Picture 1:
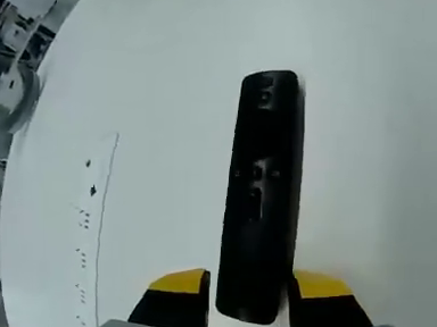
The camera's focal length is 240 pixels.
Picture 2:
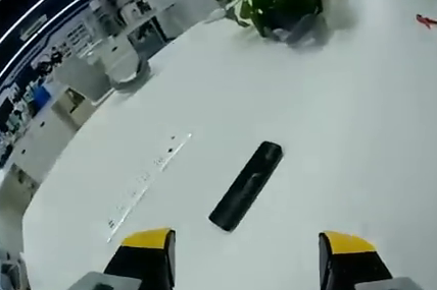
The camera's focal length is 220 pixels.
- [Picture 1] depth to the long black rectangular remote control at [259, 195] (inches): 5
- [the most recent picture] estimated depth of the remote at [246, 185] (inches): 12
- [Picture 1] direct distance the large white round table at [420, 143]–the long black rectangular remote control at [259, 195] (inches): 4
